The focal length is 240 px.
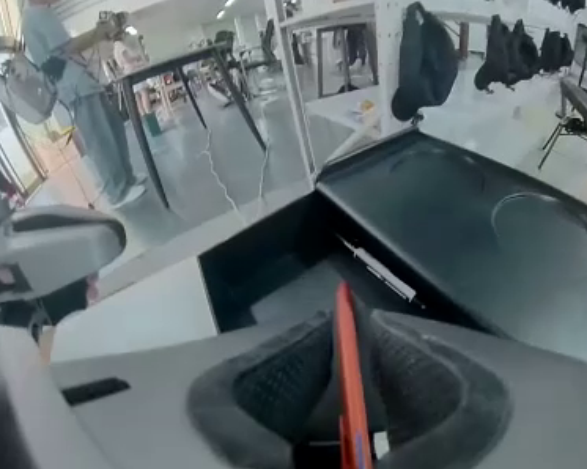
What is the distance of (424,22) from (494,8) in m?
0.41

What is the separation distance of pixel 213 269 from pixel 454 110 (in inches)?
31.52

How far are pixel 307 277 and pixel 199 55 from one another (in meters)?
1.48

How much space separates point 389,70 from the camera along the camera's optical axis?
38.7 centimetres

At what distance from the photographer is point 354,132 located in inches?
25.66

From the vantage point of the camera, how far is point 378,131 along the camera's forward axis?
1.934ft

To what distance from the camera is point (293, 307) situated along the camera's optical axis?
8.06 inches

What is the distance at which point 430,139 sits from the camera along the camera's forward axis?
204mm

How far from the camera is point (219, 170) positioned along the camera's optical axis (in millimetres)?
1684

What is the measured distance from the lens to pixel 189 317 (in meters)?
0.23

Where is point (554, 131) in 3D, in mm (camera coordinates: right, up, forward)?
(2025, 762, 1039)

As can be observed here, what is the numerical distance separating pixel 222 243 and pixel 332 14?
712 millimetres

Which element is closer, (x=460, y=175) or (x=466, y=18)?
(x=460, y=175)

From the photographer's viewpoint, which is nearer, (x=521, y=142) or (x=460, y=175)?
(x=460, y=175)

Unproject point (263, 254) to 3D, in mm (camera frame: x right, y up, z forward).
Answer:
(-28, -18, 224)

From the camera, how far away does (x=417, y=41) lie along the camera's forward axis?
0.32m

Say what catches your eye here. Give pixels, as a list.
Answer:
- red pen (350, 397)
